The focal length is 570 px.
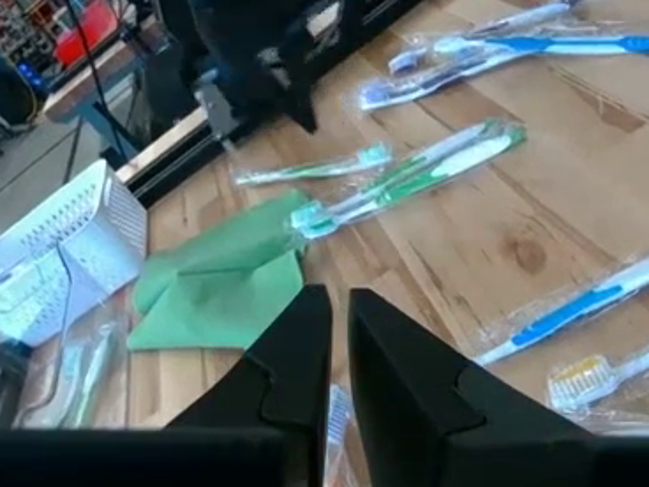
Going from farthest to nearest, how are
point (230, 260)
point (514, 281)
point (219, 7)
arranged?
point (230, 260) → point (219, 7) → point (514, 281)

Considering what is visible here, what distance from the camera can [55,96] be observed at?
1.633 meters

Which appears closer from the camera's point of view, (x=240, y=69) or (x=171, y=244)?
(x=240, y=69)

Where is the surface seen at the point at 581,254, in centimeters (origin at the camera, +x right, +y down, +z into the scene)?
(14.4, 0.6, 33.0)

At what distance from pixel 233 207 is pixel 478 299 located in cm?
31.5

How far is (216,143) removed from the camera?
2.295 feet

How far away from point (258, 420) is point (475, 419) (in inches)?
0.91

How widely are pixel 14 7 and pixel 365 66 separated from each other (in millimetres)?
5567

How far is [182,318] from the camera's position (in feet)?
1.540

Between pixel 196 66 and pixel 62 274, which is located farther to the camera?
pixel 196 66

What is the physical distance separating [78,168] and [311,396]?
4217 millimetres

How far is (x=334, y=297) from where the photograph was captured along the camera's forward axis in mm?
422

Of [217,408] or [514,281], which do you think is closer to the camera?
[217,408]

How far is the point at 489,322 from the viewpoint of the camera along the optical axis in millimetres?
334

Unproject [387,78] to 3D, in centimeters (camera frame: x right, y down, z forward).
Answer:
(6.2, -16.7, 57.6)

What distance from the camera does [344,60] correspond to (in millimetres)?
673

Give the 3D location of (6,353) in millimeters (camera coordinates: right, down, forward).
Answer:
(-348, 121, 604)

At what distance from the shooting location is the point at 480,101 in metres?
0.475

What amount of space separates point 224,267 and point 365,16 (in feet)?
1.196

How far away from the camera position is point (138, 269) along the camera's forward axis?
60.4 centimetres

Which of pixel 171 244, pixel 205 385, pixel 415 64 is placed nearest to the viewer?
pixel 205 385

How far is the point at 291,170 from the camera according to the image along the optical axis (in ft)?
1.872

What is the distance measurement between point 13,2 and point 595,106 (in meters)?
5.858
